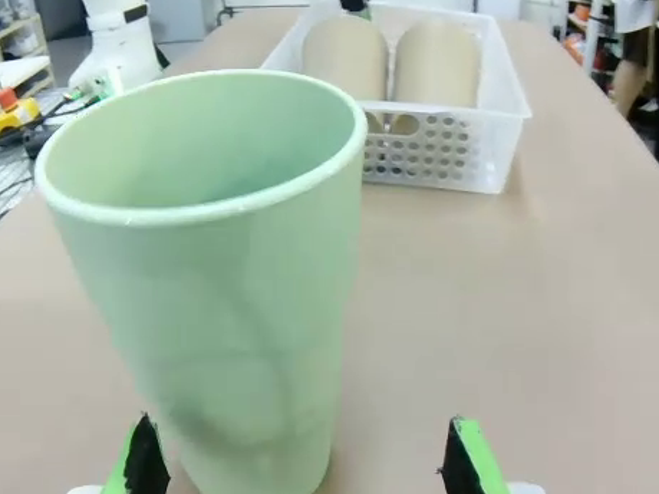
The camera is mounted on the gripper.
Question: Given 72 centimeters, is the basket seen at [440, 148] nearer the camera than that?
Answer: yes

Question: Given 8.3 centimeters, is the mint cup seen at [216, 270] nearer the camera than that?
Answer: no

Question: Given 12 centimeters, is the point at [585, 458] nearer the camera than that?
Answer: no

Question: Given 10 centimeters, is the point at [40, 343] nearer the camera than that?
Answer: no

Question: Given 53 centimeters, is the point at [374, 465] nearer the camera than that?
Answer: yes

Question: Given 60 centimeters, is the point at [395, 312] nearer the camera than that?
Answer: yes

